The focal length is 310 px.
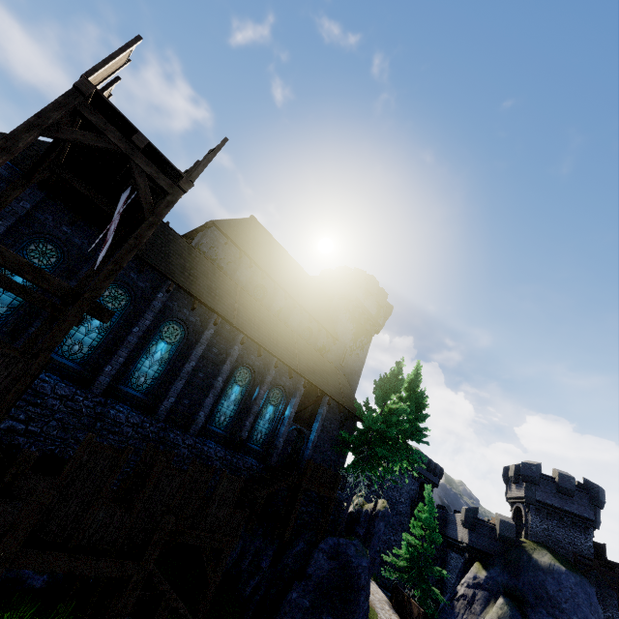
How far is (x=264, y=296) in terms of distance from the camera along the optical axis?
2395 centimetres

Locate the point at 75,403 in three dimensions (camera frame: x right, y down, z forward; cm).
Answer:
(-921, 372, 1220)

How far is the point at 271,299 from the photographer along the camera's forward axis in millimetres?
24281

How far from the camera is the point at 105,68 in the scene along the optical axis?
7.86 meters

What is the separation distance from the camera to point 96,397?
13.0 metres

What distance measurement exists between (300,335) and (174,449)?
12.5 meters

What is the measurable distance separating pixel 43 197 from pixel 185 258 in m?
6.26

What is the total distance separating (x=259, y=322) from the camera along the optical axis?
66.3 ft

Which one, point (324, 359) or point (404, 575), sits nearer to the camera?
point (324, 359)

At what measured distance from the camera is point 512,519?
29.8 meters

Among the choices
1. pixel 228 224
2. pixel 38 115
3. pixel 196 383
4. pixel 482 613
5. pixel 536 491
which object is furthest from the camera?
pixel 536 491

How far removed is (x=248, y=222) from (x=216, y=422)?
623 inches

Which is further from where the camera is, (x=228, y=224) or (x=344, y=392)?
(x=344, y=392)

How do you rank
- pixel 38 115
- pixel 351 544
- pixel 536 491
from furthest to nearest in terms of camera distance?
pixel 536 491
pixel 351 544
pixel 38 115

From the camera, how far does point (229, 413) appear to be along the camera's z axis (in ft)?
58.2

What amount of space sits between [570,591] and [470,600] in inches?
294

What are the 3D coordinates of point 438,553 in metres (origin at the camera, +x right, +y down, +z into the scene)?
(16.44, 31.09, 39.41)

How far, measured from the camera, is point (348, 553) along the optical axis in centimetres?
1728

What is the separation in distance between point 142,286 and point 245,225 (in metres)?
11.8

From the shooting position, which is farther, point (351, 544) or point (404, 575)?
point (404, 575)

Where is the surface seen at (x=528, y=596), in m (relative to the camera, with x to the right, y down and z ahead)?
(17.49, 22.89, 24.70)

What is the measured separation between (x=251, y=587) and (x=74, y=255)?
18.2m

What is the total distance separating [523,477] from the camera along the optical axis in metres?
31.1
